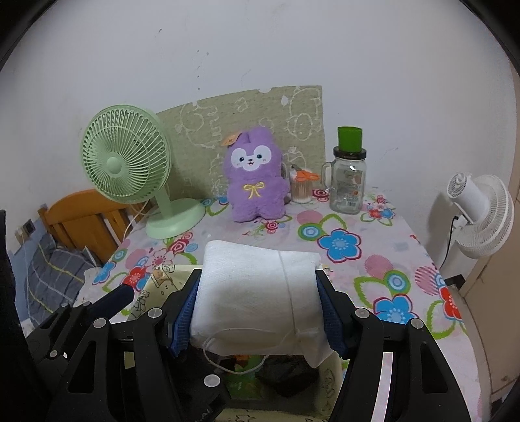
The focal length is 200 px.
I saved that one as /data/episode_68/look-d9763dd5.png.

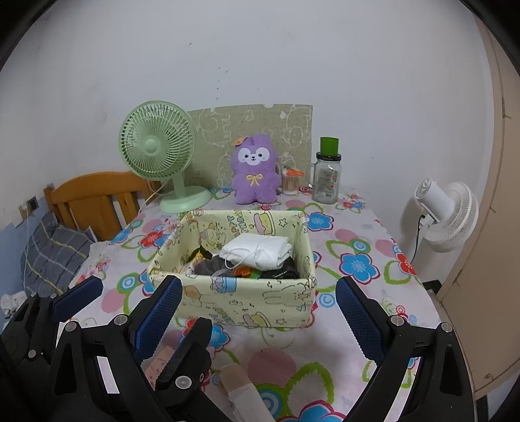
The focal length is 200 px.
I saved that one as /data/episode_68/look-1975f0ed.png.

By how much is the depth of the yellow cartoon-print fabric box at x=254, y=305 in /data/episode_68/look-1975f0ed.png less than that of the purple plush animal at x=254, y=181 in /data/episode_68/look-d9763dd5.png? 20.1 cm.
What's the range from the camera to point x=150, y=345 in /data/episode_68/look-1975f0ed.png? About 6.7 cm.
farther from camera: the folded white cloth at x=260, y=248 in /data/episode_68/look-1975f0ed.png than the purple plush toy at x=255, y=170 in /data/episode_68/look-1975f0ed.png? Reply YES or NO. NO.
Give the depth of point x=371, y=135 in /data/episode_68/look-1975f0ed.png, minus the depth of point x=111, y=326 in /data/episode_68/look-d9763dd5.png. 50.4 cm.
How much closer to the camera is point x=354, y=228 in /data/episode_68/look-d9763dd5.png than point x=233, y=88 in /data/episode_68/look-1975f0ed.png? 15.4 cm.
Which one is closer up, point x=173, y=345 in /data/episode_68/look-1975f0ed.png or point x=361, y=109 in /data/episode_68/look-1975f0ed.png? Point x=173, y=345 in /data/episode_68/look-1975f0ed.png.
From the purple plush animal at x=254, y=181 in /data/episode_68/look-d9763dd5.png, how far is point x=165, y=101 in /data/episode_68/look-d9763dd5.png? About 34.0 cm.
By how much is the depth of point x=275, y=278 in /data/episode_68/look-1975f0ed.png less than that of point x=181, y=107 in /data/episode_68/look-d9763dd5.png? 19.4 cm.
